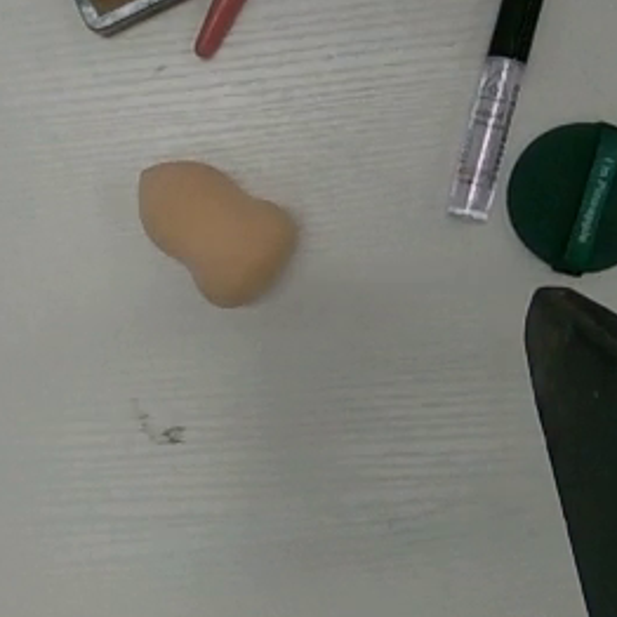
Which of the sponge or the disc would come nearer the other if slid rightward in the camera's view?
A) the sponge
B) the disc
A
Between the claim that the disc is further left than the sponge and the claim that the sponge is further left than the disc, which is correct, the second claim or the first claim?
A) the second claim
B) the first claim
A
